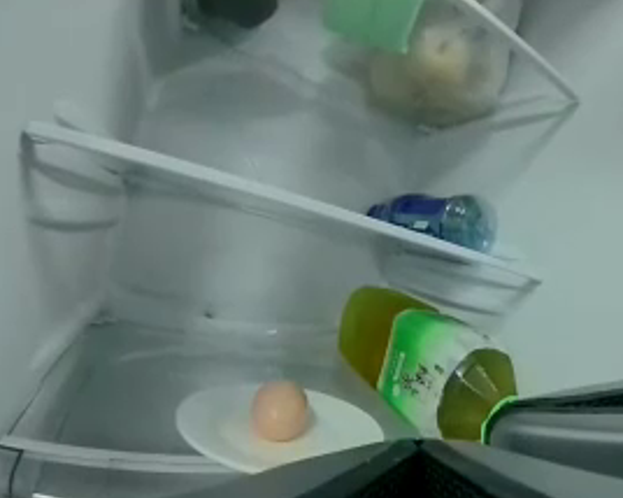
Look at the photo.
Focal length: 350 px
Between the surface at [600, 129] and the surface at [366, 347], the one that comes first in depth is the surface at [600, 129].
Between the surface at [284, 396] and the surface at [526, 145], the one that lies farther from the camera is the surface at [526, 145].
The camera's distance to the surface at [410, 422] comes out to 11.2 inches.
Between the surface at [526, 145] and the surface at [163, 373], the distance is 18.6 inches.
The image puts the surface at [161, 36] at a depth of 14.7 inches.
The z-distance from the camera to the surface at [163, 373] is 14.4 inches.
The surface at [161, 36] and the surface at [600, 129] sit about 18.8 inches from each other.
